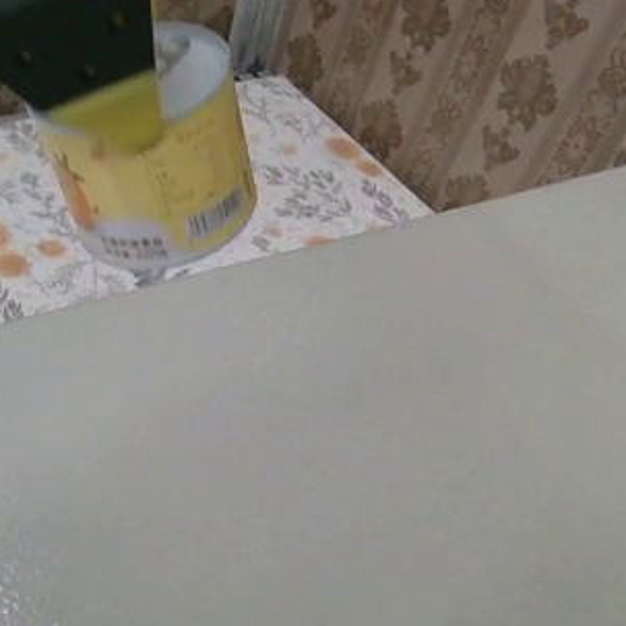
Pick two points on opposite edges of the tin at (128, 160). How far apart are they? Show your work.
Physical span ≈ 6.6 cm
Endpoints: (63, 186), (238, 117)
Span in the image = sqrt((238 - 63)^2 + (186 - 117)^2) = 188 px
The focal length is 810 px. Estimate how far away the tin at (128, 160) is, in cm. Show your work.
Depth = focal length * physical span / span in the image = 810 * 6.6 / 188 = 28.4 cm
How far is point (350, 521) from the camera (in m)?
0.15
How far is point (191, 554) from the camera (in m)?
0.14
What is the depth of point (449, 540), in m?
0.16
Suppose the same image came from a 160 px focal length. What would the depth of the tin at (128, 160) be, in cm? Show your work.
Depth = focal length * physical span / span in the image = 160 * 6.6 / 188 = 5.6 cm
